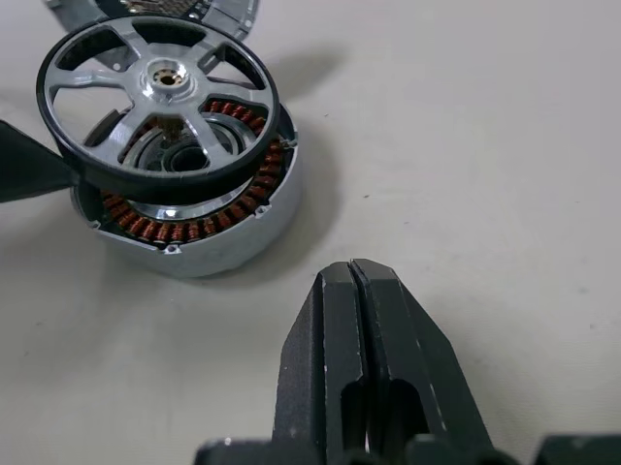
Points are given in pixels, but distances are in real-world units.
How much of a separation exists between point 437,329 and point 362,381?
0.019 m

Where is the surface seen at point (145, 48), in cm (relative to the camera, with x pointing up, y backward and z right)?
(7.1, -14.8, -6.3)

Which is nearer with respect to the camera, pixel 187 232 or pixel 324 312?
pixel 324 312

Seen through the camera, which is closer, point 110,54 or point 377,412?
point 377,412

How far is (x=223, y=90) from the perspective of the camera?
0.150m

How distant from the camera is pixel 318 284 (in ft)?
0.268

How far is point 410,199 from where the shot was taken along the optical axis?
0.570ft

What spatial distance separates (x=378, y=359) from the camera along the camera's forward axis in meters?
0.064

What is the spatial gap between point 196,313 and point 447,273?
10.2 cm

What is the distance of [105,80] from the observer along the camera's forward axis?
0.459 feet

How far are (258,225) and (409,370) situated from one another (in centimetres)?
9.6

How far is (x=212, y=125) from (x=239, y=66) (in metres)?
0.031

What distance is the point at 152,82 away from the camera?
0.139 meters

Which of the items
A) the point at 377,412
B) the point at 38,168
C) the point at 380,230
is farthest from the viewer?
the point at 380,230

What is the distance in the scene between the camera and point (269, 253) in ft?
0.542

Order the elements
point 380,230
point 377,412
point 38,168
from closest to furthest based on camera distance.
point 377,412 < point 38,168 < point 380,230

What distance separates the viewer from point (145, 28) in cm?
15.3

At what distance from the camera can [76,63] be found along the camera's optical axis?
0.469 feet

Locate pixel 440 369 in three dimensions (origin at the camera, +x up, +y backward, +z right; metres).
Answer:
(-0.023, -0.063, 0.022)

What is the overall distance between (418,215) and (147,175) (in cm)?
11.1

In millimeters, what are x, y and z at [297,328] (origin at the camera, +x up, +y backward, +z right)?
(-19, -74, -2)

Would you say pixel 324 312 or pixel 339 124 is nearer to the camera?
pixel 324 312
